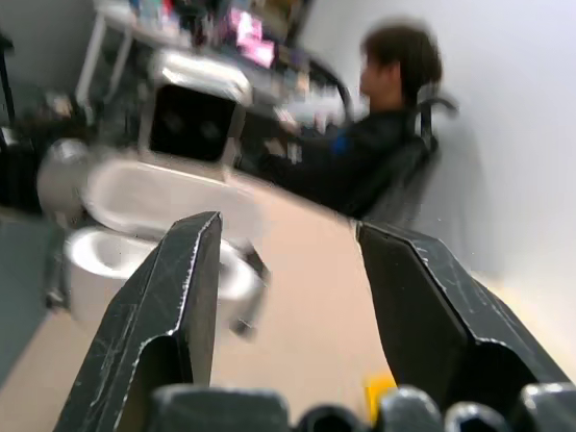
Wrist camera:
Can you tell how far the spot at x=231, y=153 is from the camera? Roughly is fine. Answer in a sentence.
That's 20 centimeters.
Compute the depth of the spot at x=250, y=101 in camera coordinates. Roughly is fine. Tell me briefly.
20 centimeters or so.
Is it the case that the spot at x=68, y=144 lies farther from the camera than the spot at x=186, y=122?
yes
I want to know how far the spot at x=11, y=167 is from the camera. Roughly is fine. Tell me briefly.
27 centimeters or so.
